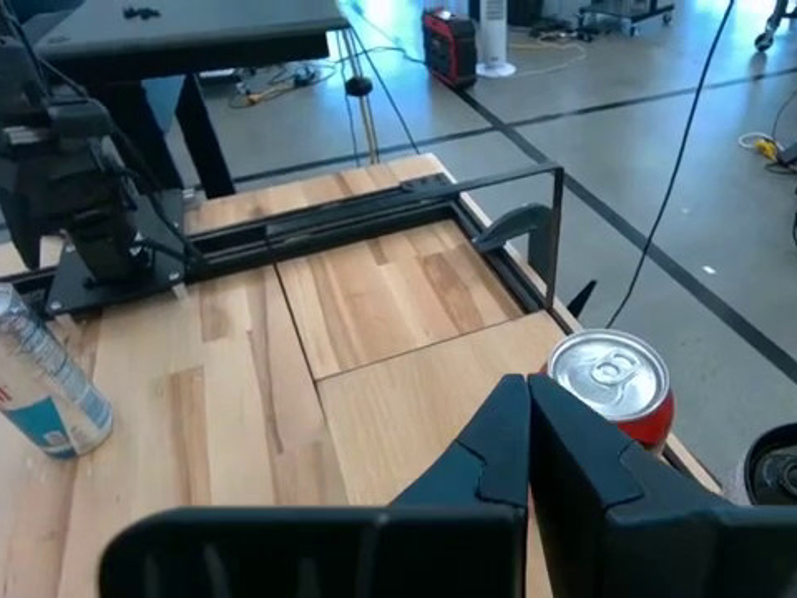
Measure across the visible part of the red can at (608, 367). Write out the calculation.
True span: about 6.0 cm
Edge pixels: (566, 337), (674, 415)
Span in the image = sqrt((674 - 566)^2 + (415 - 337)^2) = 133 px
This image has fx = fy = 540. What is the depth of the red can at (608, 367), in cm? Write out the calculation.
Distance = focal length * true span / span in the image = 540 * 6.0 / 133 = 24.4 cm
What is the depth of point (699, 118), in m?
3.011
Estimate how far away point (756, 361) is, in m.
1.601
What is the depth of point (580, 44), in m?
4.153
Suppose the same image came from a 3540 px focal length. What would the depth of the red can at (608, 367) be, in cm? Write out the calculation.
Distance = focal length * true span / span in the image = 3540 * 6.0 / 133 = 159.7 cm
